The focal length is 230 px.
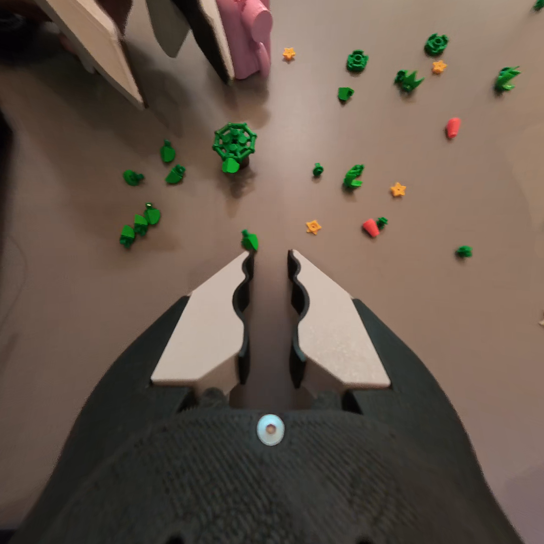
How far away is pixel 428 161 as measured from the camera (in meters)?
0.164

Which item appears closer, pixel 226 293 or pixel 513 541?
pixel 513 541

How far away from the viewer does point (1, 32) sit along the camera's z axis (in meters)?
0.186

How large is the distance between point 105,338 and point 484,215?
0.876 feet

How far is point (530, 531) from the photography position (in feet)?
0.404

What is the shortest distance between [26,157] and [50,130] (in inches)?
1.07

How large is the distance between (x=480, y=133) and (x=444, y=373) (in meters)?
0.171

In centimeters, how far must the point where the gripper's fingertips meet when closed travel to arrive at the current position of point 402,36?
20.7

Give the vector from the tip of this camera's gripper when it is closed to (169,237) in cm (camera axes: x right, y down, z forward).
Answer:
(-7.2, -1.0, 0.9)

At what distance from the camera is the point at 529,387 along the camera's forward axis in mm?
136

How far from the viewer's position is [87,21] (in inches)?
3.70

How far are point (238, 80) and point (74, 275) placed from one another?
19.2 centimetres

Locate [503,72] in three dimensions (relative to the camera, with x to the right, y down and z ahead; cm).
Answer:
(16.9, -14.6, 16.7)

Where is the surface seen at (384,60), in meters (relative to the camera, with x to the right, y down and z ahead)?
(0.089, -0.167, 0.181)

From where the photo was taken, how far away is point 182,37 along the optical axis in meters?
0.142

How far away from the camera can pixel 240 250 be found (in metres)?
0.158

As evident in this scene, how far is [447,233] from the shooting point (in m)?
0.155

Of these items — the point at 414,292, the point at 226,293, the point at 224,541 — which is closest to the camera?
the point at 224,541

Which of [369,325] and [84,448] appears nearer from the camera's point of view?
[84,448]

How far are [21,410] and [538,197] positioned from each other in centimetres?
36.6

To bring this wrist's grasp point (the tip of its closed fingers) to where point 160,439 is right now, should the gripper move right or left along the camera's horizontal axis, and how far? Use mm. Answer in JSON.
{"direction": "left", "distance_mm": 24}

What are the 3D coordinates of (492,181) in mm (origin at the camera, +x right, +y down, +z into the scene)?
(154, -63, 160)

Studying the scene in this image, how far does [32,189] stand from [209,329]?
200 mm

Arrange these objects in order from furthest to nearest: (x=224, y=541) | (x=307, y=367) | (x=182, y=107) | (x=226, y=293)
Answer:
(x=182, y=107) > (x=226, y=293) > (x=307, y=367) > (x=224, y=541)

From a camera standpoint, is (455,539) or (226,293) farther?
(226,293)

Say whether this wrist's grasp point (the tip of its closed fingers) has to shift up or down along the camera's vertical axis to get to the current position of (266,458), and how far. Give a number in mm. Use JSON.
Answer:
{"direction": "down", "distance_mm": 52}

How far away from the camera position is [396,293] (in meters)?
0.149
